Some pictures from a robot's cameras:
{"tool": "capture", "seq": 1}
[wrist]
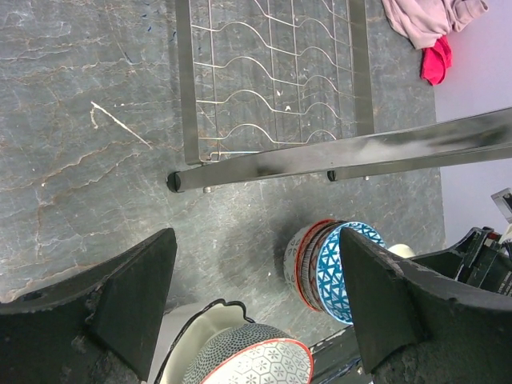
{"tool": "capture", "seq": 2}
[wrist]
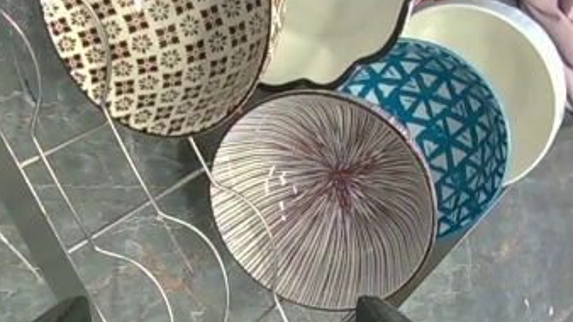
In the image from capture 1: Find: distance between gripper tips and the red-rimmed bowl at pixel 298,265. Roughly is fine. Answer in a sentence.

Distance from the claw tips to the red-rimmed bowl at pixel 298,265 is estimated at 23cm.

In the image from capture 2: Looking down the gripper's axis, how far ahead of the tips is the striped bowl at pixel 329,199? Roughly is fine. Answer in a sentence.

Along where the gripper points, the separation between its tips and the striped bowl at pixel 329,199 is 14cm.

